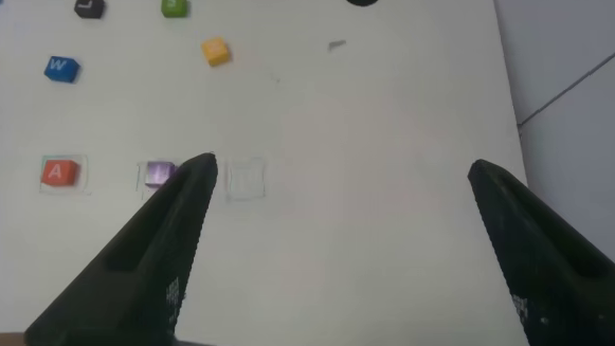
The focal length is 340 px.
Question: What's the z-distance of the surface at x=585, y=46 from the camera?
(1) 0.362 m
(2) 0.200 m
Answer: 1

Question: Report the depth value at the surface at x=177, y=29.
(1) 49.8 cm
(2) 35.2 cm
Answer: 1

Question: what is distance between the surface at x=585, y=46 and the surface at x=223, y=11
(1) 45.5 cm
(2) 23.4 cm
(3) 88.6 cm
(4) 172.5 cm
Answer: 1

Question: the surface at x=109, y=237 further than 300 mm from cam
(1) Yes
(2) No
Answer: 1

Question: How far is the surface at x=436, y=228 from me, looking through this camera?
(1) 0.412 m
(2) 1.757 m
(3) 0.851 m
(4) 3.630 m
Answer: 1

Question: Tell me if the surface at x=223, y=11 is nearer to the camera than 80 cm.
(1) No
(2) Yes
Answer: 2

